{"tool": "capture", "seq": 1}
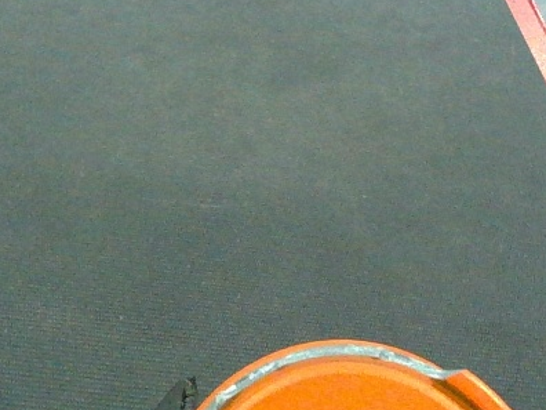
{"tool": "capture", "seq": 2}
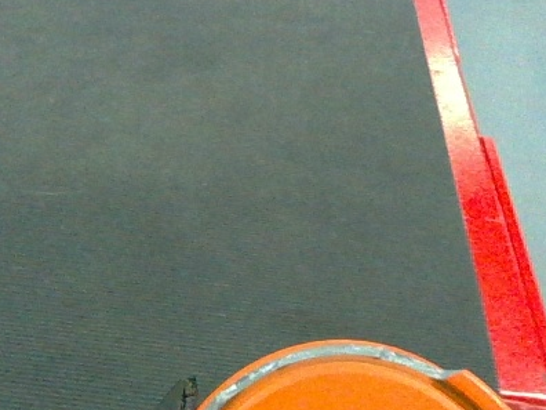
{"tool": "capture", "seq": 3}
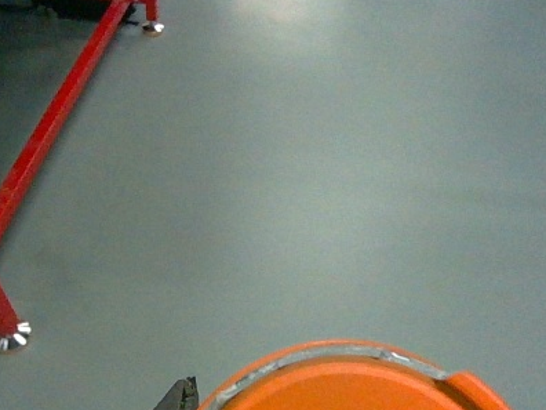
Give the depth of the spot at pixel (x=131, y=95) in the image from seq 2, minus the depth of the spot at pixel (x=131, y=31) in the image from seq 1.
-7.1 cm

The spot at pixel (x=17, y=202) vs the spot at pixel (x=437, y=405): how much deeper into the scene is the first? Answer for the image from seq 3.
Approximately 120.9 cm

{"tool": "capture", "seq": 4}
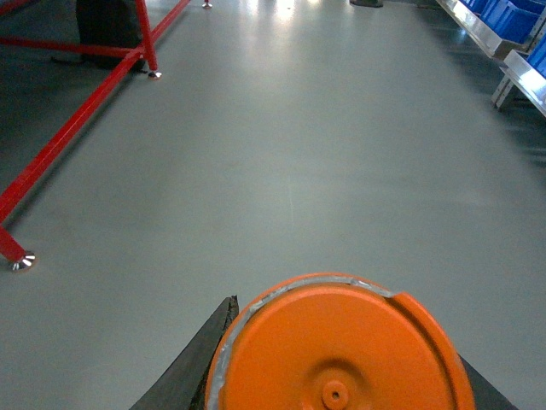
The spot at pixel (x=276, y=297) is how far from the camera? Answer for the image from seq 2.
Approximately 29.5 cm

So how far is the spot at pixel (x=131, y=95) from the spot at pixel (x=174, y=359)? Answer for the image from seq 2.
Approximately 23.2 cm

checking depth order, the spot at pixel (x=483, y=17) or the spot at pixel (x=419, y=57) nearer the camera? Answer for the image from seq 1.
The spot at pixel (x=419, y=57)

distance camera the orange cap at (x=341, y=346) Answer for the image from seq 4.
Approximately 6.3 cm

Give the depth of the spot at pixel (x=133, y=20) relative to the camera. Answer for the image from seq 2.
Approximately 51.5 cm

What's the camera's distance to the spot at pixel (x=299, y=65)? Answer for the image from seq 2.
Approximately 48.0 cm

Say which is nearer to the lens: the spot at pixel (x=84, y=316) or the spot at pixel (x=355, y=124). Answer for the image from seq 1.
The spot at pixel (x=84, y=316)

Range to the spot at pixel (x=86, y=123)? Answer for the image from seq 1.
Approximately 39.0 cm

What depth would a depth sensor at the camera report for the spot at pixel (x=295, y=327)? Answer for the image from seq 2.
Approximately 28.3 cm

